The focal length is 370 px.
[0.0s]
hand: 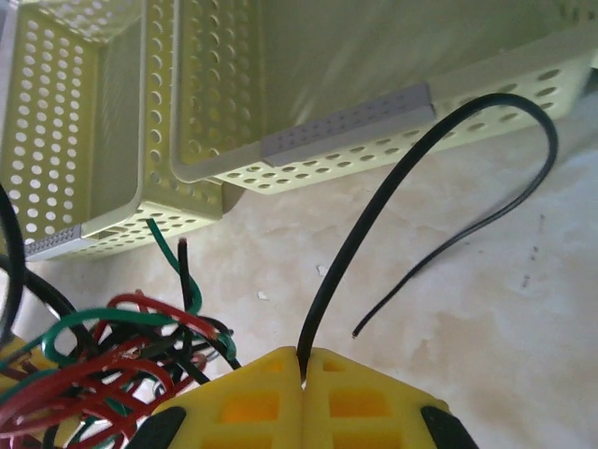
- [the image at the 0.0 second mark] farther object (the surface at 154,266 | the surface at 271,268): surface at 154,266
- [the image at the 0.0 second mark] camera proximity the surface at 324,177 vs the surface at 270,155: surface at 270,155
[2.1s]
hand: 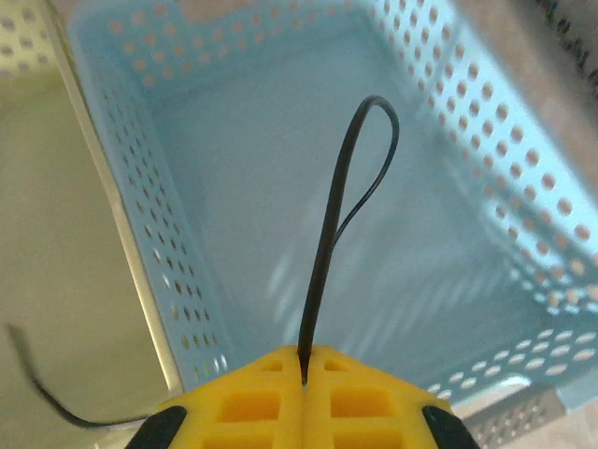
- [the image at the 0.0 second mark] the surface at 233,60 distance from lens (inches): 10.6
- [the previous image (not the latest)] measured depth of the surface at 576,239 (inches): 6.9
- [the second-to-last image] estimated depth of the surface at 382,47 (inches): 9.6
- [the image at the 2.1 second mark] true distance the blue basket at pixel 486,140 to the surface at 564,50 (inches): 8.5
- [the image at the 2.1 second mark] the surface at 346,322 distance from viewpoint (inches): 9.3
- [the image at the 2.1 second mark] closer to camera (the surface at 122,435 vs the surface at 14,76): surface at 122,435
